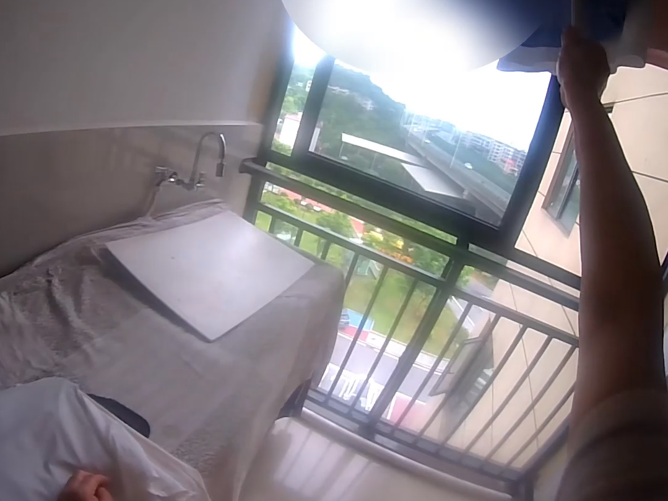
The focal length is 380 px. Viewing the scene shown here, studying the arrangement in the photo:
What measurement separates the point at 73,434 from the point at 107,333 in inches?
11.15

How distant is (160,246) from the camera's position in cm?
97.4

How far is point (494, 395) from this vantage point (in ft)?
9.134

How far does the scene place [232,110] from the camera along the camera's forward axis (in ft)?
4.210

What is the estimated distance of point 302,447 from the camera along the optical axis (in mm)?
1727

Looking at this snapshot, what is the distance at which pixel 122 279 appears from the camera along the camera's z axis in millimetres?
806

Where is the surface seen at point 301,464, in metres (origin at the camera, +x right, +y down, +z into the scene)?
(-0.140, 1.133, 1.778)

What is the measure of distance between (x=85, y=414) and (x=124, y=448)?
82 millimetres

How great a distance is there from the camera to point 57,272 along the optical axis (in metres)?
0.719

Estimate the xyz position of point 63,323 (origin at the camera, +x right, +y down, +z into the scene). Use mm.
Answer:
(-543, 166, 626)

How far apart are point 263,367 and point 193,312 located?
21.9 cm

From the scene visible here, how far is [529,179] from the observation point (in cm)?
120.4

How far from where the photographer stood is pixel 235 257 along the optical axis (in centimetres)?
110.4

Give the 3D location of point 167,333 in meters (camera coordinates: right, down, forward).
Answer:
(-0.344, 0.182, 0.735)

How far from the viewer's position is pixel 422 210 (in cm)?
146.5

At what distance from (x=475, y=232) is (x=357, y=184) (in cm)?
50.3
